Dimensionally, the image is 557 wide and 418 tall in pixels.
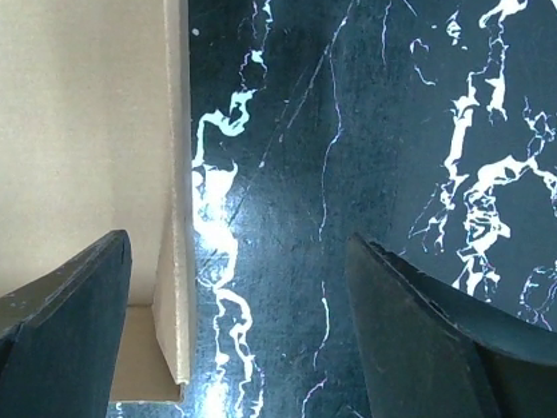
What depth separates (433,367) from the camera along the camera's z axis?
0.285ft

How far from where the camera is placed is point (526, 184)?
10.48 inches

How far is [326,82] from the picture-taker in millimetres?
233

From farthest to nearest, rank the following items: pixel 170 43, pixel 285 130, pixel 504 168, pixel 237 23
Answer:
pixel 504 168, pixel 285 130, pixel 237 23, pixel 170 43

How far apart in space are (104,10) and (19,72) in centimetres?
4.5

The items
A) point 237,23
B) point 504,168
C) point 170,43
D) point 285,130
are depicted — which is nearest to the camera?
point 170,43

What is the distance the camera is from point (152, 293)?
10.01 inches

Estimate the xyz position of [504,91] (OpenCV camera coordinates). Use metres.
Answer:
(0.105, -0.055, 0.246)

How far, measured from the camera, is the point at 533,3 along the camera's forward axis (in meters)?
0.233

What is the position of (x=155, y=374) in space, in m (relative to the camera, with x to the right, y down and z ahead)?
(-0.050, 0.067, 0.215)

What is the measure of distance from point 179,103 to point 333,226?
11.0 centimetres

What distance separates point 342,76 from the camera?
23.3 centimetres

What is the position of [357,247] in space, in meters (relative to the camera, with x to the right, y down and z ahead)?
(0.021, 0.010, 0.141)

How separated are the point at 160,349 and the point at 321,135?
118mm

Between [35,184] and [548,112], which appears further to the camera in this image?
[548,112]

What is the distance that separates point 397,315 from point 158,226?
0.161 m

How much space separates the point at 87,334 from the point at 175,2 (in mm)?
108

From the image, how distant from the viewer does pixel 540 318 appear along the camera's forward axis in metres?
0.298

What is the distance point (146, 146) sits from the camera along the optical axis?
0.230 metres

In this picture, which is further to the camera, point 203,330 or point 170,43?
point 203,330

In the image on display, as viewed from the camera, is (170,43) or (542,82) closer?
(170,43)

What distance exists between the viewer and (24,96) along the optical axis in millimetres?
214

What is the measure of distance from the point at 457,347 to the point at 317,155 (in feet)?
0.573
